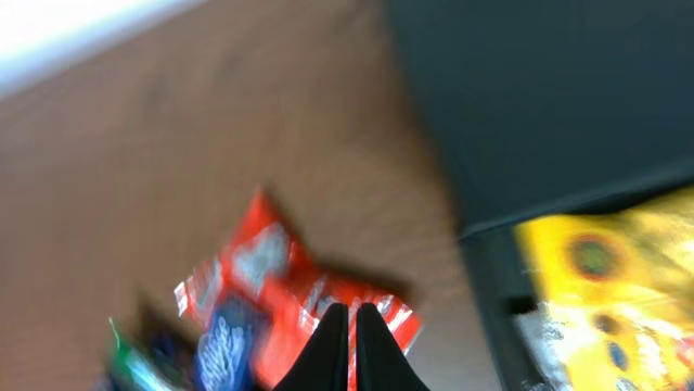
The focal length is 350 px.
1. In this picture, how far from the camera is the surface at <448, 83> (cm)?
24.4 cm
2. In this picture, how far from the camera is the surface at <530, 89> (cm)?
22.0 cm
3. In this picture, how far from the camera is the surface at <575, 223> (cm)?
20.2 cm
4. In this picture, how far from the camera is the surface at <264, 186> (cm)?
29.3 cm
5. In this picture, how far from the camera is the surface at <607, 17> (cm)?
23.6 cm
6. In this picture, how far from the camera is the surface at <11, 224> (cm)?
33.8 cm
